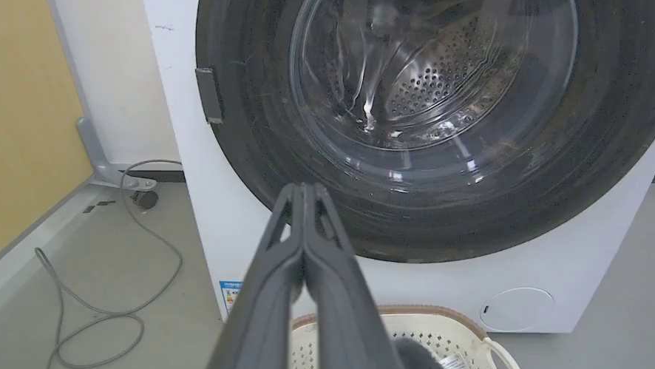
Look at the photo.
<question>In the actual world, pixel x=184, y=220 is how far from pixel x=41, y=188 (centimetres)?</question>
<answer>approx. 35.7 cm</answer>
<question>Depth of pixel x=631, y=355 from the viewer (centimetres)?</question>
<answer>approx. 61.9 cm</answer>
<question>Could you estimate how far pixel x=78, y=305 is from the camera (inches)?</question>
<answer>approx. 29.4 in</answer>
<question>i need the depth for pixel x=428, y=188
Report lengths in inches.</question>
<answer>approx. 18.6 in</answer>
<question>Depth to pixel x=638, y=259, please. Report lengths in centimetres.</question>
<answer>approx. 79.9 cm</answer>
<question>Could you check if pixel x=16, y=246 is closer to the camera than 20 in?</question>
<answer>no</answer>
